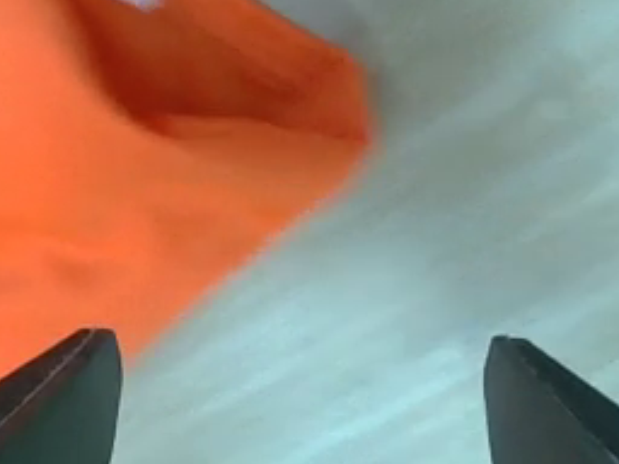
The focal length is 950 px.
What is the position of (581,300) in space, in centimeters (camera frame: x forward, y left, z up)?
(21.2, -6.1, -1.5)

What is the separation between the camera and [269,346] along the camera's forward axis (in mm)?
235

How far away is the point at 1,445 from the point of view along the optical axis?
0.317ft

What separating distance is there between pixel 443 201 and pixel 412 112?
2.1cm

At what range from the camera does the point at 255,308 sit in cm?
23.3

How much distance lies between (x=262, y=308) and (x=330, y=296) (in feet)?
0.06

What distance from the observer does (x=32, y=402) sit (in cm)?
11.0

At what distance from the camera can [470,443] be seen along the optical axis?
0.23m

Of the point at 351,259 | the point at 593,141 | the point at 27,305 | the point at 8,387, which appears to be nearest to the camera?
the point at 8,387

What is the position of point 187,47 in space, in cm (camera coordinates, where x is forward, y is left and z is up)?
(21.5, 2.8, 4.2)

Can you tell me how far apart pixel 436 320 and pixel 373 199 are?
0.106ft

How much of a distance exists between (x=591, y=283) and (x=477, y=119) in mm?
45

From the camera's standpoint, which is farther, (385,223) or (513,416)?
(385,223)

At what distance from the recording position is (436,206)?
0.21 m

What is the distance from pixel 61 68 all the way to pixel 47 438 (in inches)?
4.85

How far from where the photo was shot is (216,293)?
0.23 meters

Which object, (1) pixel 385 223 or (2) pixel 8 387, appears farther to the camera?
(1) pixel 385 223

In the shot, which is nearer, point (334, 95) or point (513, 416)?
point (513, 416)

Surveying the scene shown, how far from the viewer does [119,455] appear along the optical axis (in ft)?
0.85

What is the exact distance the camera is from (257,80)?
214 mm

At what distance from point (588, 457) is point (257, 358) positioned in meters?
0.15

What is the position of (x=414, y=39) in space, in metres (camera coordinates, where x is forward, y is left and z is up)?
(0.203, -0.023, 0.041)

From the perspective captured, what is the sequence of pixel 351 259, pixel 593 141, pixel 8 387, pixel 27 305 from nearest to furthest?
pixel 8 387, pixel 593 141, pixel 351 259, pixel 27 305
